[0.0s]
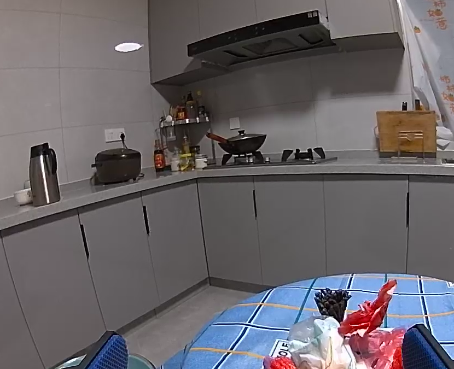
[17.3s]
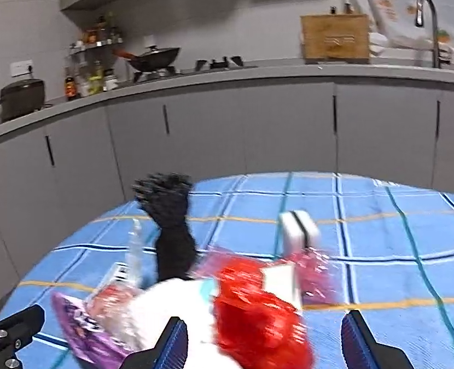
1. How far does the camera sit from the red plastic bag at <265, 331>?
0.15m
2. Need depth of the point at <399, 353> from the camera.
0.08m
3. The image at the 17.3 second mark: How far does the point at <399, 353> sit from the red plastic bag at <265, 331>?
0.08m
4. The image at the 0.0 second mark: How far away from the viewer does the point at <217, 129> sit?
2.67m
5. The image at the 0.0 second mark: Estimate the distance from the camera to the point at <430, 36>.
1.75m
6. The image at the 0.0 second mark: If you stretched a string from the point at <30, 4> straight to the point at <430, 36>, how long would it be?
2.53m
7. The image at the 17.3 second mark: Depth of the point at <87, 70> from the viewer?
2.23m
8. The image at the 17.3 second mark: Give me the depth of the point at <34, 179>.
1.43m
